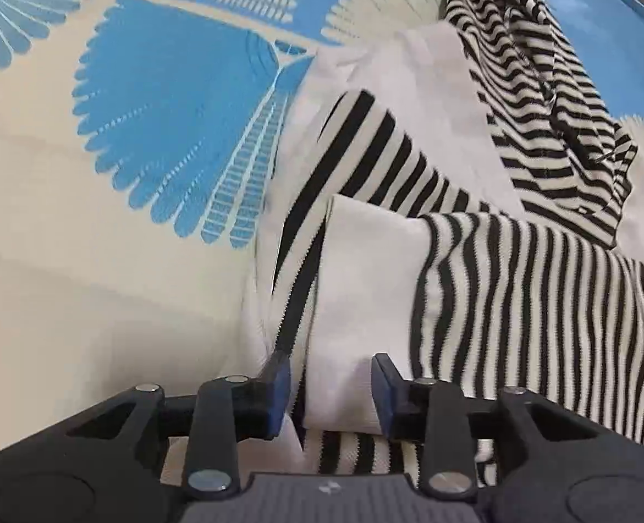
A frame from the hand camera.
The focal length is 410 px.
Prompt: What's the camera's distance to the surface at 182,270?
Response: About 20.6 centimetres.

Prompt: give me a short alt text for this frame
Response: A black two-fingered gripper is held over black and white striped fabric on a cream and blue patterned cloth.

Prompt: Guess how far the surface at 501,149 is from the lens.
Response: It's 25.9 centimetres away.

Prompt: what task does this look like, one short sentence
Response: It looks like the gripper is handling or folding a piece of clothing or cloth.

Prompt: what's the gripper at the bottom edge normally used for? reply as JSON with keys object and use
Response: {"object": "gripper", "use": "grasping and moving things"}

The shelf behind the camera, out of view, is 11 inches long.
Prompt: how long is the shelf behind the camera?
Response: The shelf is 11 inches long.

